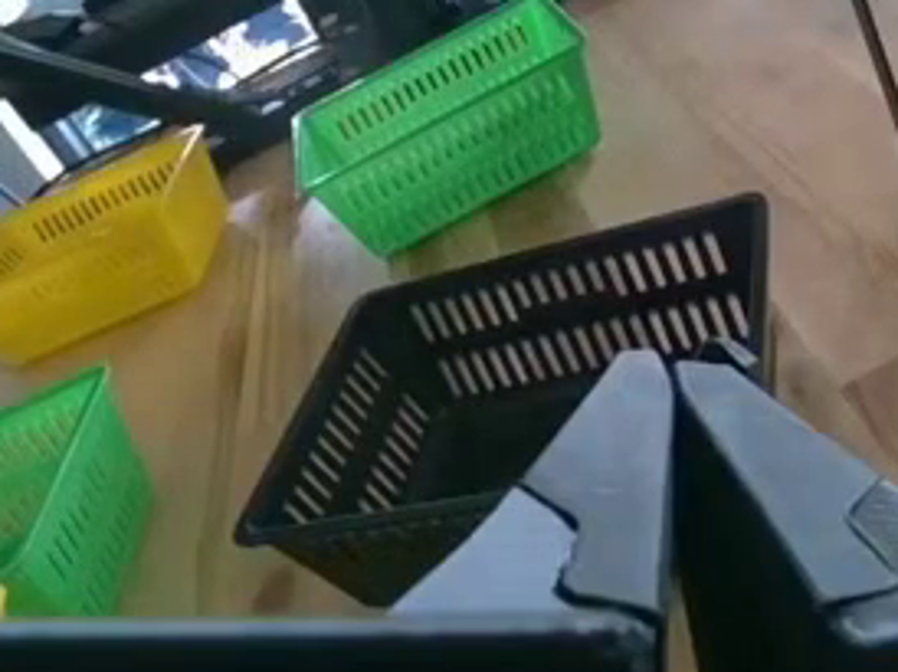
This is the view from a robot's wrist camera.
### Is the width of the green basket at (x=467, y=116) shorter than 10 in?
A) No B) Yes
B

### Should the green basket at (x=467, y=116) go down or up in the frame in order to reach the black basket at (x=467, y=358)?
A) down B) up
A

